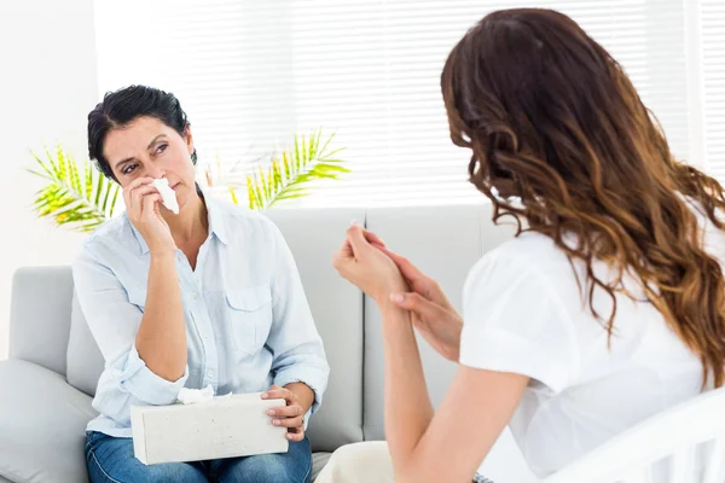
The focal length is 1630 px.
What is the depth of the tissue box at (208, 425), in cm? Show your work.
Endpoints: (133, 443), (286, 429)
Actual size ≈ 23.3 cm
Apparent size = √((286 − 133)² + (443 − 429)²) = 154 px
Depth = focal length × actual size / apparent size = 1630 × 23.3 / 154 = 246.6 cm
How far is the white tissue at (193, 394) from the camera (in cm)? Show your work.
Endpoints: (177, 396), (214, 393)
Actual size ≈ 5.8 cm
Apparent size = √((214 − 177)² + (396 − 393)²) = 37 px
Depth = focal length × actual size / apparent size = 1630 × 5.8 / 37 = 255.5 cm
